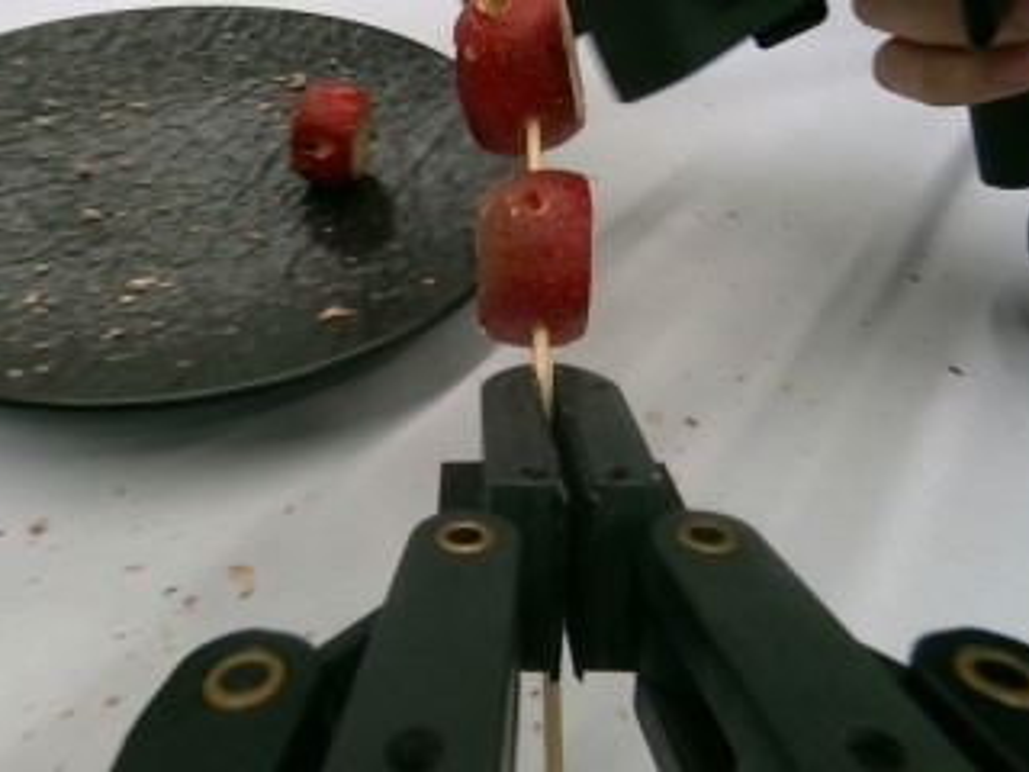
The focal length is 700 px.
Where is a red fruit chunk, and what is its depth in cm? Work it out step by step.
Position in the image: (535, 204)
Edge pixels: (477, 258), (590, 258)
Size in the image = 590 - 477 = 113 px
Actual size ~ 1.7 cm
Depth = focal length * actual size / size in the image = 700 * 1.7 / 113 = 10.5 cm
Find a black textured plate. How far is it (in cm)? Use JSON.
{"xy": [78, 249], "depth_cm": 19.2}
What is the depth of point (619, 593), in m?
0.078
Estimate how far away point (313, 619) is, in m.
0.141
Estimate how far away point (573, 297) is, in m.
0.102
